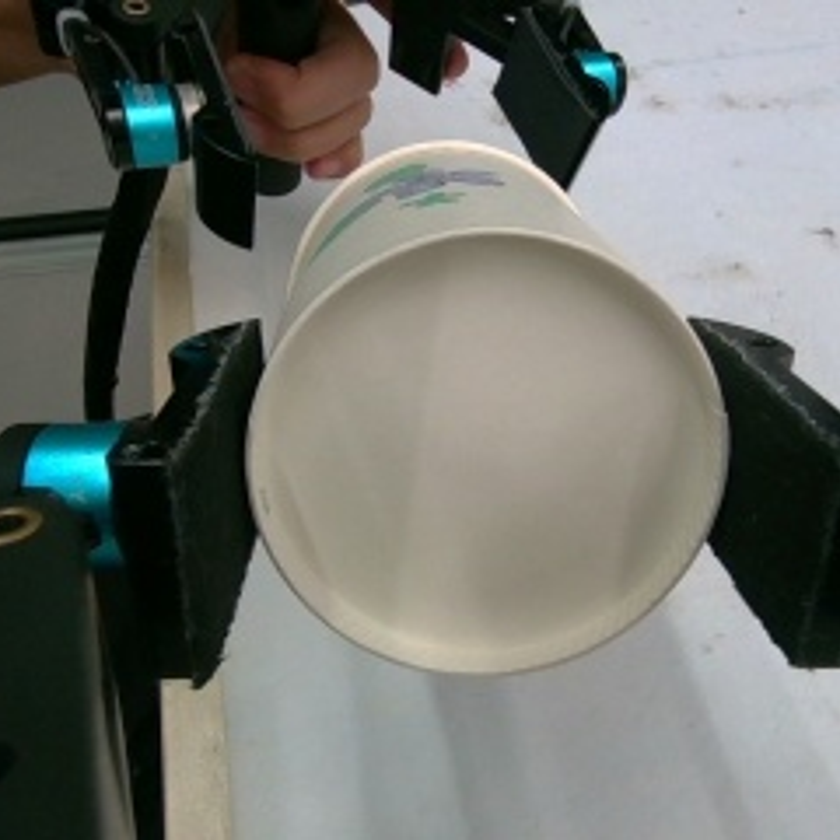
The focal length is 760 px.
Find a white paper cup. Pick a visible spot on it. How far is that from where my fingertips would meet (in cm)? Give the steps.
Where the fingertips would meet: pixel (472, 463), depth: about 11.2 cm
White paper cup: pixel (488, 428), depth: about 8.5 cm
Forward = object depth - fingertip depth = 8.5 - 11.2 = -2.7 cm
Right of the fingertips: about 0.0 cm
Down from the fingertips: about -0.5 cm
Distance = sqrt(forward^2 + right^2 + down^2) = sqrt((-2.7)^2 + 0.0^2 + (-0.5)^2) = 2.7 cm
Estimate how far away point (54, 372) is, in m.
1.202
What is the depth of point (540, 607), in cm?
9.4
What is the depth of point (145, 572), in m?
0.076
